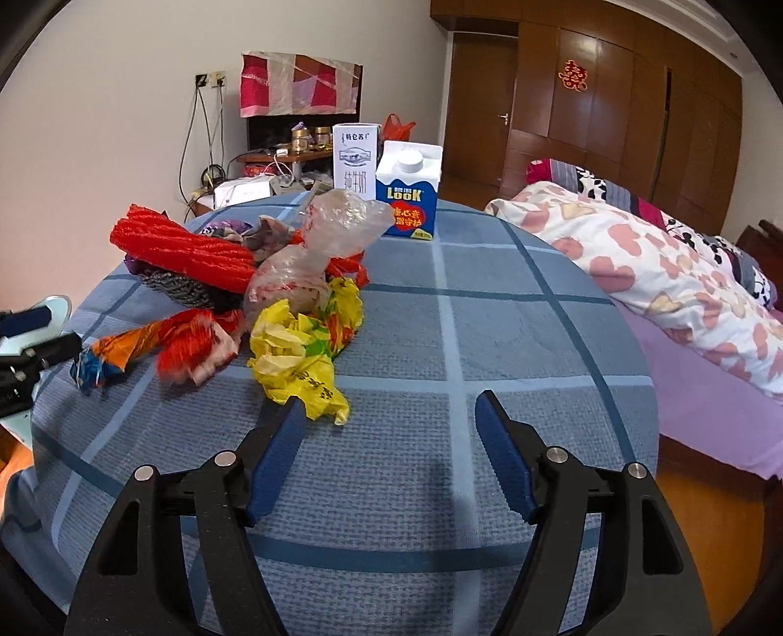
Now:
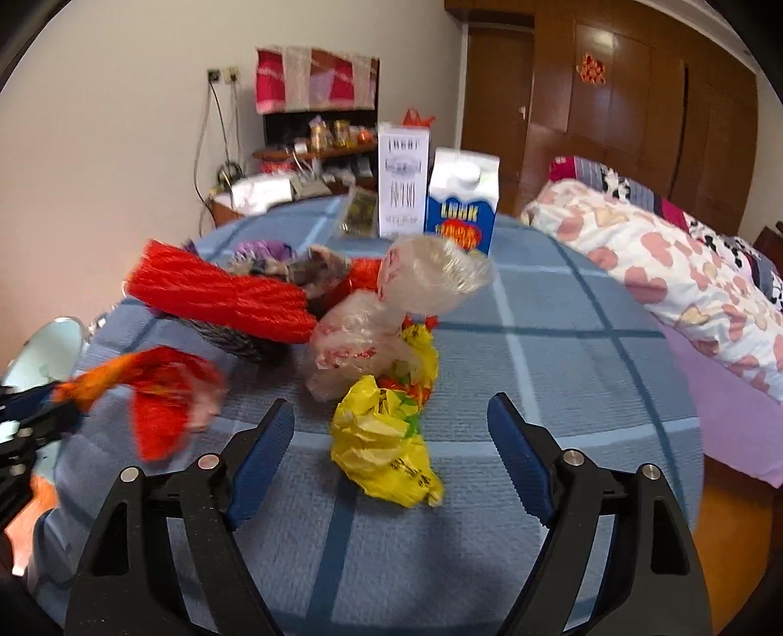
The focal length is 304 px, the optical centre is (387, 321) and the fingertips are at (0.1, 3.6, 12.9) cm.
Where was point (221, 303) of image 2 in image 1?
[180, 250]
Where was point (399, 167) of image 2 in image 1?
[351, 157]
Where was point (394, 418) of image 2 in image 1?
[301, 332]
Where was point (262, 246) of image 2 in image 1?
[225, 223]
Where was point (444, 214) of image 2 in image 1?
[390, 196]
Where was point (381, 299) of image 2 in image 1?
[305, 247]
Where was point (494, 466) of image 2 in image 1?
[407, 400]
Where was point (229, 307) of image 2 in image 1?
[186, 254]
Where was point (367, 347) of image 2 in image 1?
[288, 281]
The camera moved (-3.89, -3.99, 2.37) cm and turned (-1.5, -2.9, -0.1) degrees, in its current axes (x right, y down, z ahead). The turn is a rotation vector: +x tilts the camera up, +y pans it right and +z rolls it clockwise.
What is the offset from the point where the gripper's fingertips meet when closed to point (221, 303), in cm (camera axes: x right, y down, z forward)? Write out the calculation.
In image 1: (180, 250)
Lens distortion: too large to triangulate
Depth ≈ 13.8 cm
Right of the camera ≈ -8.4 cm
Down from the camera ≈ -0.9 cm
From the fingertips = (right, down, depth) − fingertips = (-8.4, -0.9, 13.8) − (0.1, 3.6, 12.9) = (-8.5, -4.5, 0.9) cm
Would closing now pinch that exact spot? no
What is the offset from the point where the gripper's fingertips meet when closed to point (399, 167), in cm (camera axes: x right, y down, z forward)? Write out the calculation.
In image 1: (351, 157)
Lens distortion: too large to triangulate
Depth ≈ 29.8 cm
Right of the camera ≈ 1.3 cm
Down from the camera ≈ -16.7 cm
From the fingertips = (right, down, depth) − fingertips = (1.3, -16.7, 29.8) − (0.1, 3.6, 12.9) = (1.2, -20.3, 16.9) cm
Would closing now pinch that exact spot? no
